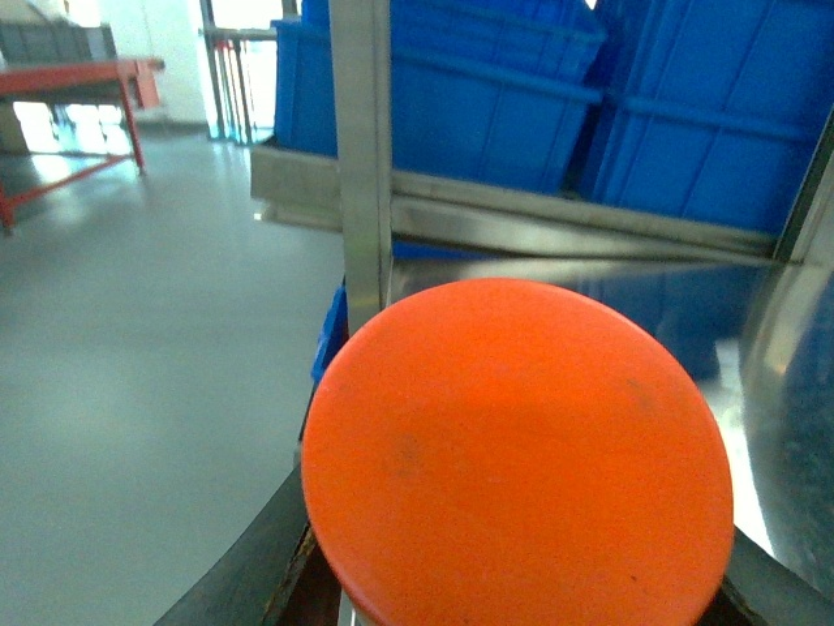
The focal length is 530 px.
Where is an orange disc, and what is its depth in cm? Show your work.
Position in the image: (521, 457)
Edges: (301, 451), (725, 451)
Size in pixels = 725 - 301 = 424 px
Actual size ≈ 5.3 cm
Depth = focal length * actual size / size in pixels = 530 * 5.3 / 424 = 6.6 cm
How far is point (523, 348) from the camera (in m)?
0.065
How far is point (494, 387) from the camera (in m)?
0.064
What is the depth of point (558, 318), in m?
0.067
